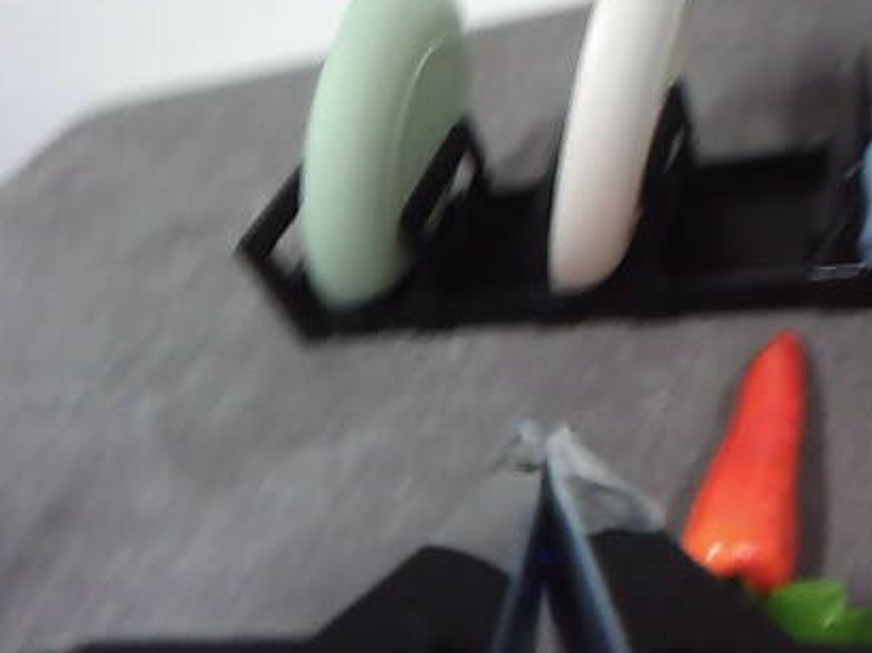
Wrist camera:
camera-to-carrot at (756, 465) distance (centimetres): 36
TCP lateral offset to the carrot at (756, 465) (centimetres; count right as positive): +8
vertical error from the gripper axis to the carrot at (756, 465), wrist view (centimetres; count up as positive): -13
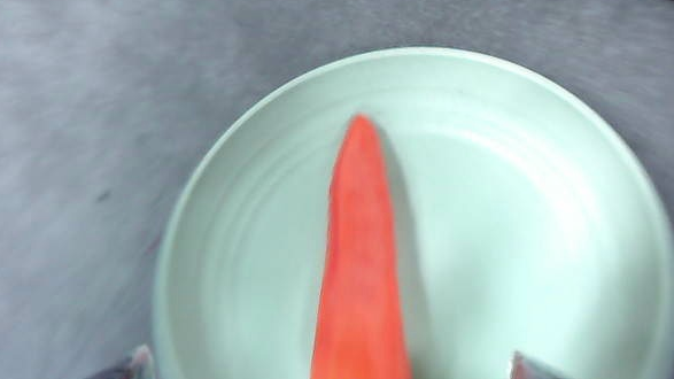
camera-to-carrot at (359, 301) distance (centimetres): 19
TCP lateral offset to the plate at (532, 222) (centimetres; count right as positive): +8
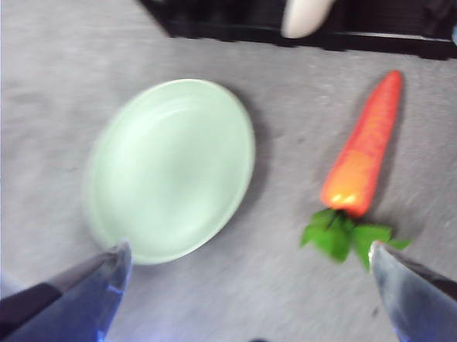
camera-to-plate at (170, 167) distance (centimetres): 39
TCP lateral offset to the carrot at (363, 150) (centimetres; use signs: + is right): +9
